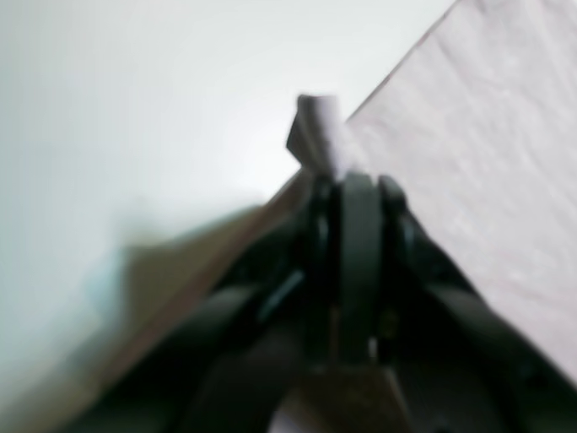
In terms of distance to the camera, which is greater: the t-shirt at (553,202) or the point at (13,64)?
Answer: the t-shirt at (553,202)
